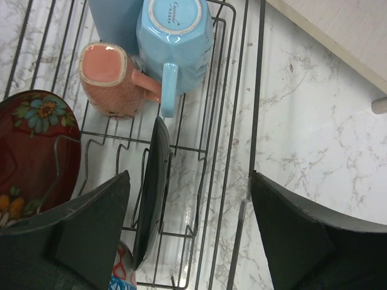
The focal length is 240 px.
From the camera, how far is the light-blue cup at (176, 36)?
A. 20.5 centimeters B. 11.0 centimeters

A

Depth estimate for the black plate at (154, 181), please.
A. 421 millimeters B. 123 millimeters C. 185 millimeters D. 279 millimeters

C

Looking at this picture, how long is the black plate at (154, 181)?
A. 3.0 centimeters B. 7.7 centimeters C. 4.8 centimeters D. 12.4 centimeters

D

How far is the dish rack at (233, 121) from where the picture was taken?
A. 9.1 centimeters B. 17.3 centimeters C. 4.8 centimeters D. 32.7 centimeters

D

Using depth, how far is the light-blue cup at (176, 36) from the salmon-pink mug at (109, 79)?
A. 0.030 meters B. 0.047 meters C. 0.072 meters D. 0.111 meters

C

